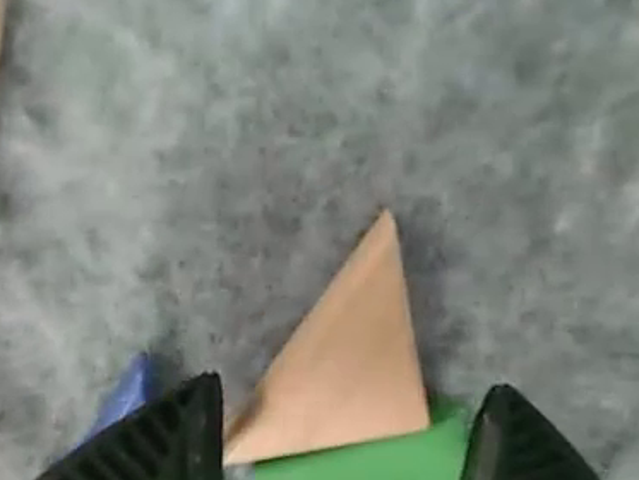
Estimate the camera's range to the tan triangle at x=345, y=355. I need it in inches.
4.6 inches
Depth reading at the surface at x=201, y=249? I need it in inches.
4.6 inches
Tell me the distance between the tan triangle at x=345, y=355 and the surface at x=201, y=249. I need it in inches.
1.1 inches
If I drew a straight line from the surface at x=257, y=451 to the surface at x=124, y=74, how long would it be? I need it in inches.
2.4 inches
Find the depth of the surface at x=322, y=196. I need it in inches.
4.5 inches
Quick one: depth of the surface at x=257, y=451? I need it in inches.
4.8 inches
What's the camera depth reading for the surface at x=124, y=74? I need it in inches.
4.1 inches
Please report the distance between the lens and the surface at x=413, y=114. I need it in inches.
4.3 inches
